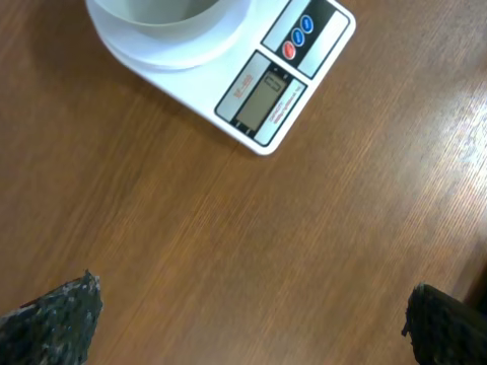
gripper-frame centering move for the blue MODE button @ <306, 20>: Right 42 mm and up 74 mm
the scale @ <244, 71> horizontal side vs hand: Left
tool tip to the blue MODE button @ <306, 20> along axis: 252 mm
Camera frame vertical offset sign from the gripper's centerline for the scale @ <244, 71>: Up
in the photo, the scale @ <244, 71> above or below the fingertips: Above
